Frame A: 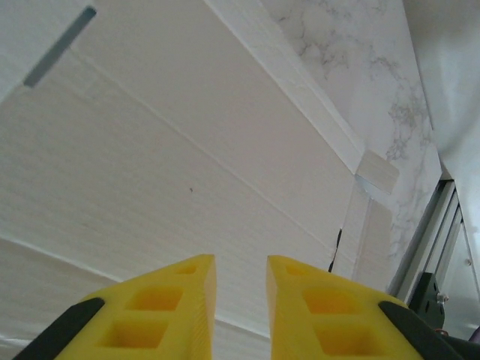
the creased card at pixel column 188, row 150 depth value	138 mm
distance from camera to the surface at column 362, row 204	252 mm
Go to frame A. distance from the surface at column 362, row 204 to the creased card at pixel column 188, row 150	176 mm
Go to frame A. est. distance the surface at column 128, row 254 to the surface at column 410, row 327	97 mm
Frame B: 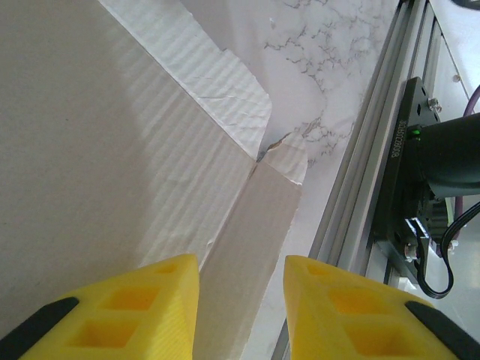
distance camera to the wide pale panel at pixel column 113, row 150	93 mm
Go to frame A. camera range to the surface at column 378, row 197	273 mm
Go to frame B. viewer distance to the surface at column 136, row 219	95 mm
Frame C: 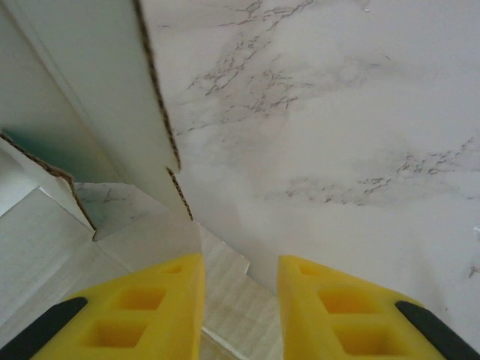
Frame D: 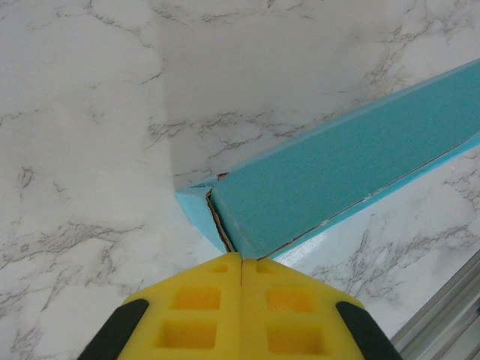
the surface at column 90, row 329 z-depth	193 mm
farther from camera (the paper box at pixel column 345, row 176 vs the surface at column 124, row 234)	the surface at column 124, row 234
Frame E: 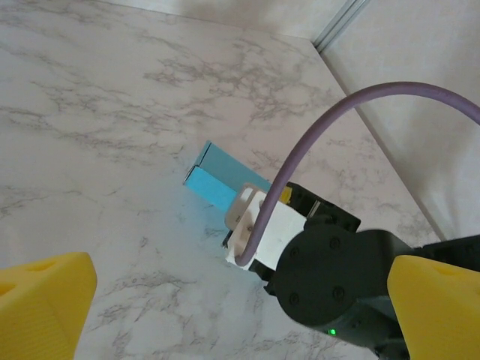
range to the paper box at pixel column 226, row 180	408 mm
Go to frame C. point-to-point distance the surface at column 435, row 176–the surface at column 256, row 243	87 mm
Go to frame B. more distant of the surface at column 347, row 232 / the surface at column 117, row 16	the surface at column 347, row 232
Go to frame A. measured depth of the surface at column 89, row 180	108 mm
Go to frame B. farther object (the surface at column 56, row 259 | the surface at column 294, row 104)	the surface at column 294, row 104
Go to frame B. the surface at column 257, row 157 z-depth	136 mm
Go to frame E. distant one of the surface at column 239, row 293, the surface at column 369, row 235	the surface at column 239, row 293
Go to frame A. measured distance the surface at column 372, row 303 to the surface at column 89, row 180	99 mm
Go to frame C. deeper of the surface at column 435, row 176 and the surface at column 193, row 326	the surface at column 435, row 176
